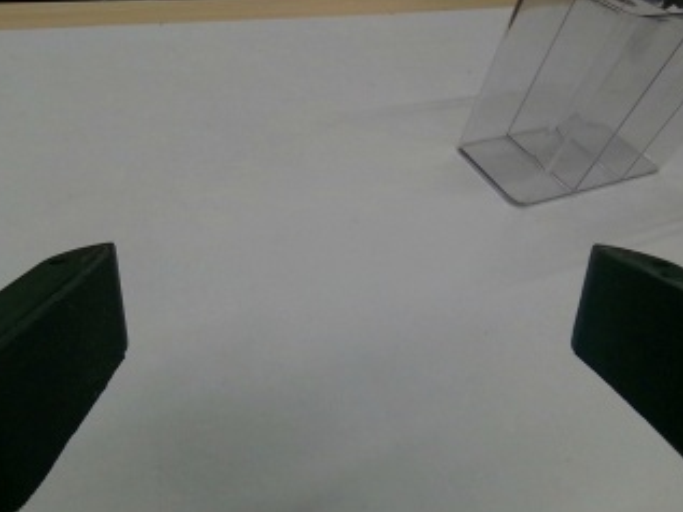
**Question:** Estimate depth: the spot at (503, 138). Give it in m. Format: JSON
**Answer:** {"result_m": 0.253}

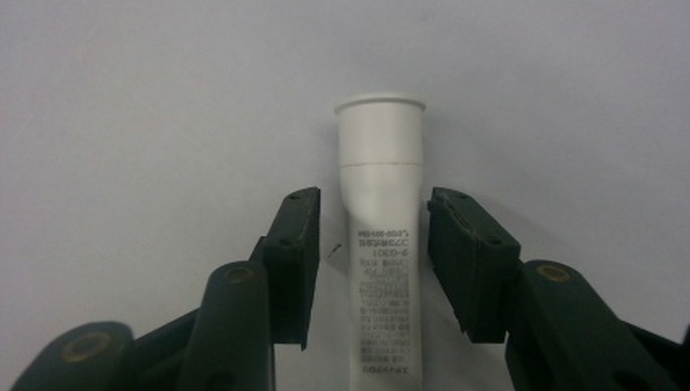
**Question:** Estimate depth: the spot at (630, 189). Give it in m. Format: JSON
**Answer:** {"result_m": 0.107}

